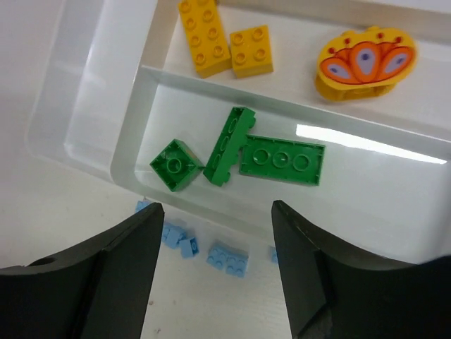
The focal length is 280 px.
Operator: What size is the green brick near (270, 158) along its longest edge, in cm?
Robot: 6.4 cm
Operator: I'm wondering whether the green brick near (270, 158) is less wide than 8 cm.
Robot: yep
Operator: Distance of the yellow two-by-four brick near (199, 15) relative to the white tray near (381, 195), in cm?
Robot: 21.0 cm
